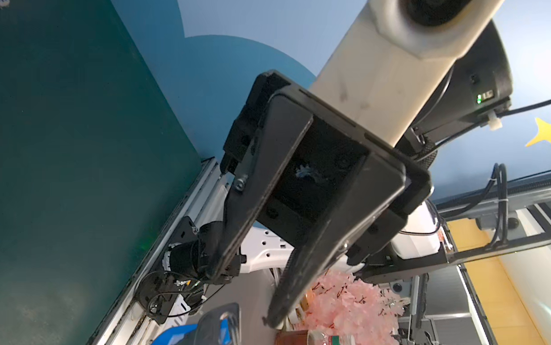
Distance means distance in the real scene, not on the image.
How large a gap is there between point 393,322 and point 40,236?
96.8 centimetres

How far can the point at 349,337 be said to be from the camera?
739mm

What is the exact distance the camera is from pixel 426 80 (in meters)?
0.13

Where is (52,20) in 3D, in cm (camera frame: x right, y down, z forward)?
(-33.0, -20.7, 43.1)

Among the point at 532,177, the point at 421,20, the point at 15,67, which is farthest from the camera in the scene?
the point at 532,177

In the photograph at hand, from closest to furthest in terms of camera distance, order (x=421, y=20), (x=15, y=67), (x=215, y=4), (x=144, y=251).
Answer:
1. (x=421, y=20)
2. (x=15, y=67)
3. (x=144, y=251)
4. (x=215, y=4)

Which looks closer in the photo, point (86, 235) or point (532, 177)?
point (86, 235)

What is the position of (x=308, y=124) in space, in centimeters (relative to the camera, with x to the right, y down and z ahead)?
(1.3, -1.9, 13.9)

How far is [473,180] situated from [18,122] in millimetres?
828

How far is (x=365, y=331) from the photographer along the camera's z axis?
36.66 inches

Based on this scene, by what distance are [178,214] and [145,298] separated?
0.17 m

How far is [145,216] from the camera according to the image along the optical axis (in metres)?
0.49

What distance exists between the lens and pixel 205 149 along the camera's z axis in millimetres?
750

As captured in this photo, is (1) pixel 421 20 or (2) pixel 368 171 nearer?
(1) pixel 421 20

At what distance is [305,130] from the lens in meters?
0.14

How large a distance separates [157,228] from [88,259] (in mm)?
146

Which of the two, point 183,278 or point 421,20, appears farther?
point 183,278

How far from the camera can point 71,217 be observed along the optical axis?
36.7cm

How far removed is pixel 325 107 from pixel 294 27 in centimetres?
51.4

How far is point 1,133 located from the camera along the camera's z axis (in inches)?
12.58

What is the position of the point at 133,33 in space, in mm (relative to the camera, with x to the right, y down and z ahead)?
(-300, -267, 629)

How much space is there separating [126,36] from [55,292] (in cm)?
45.7

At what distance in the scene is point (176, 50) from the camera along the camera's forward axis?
64.3 cm
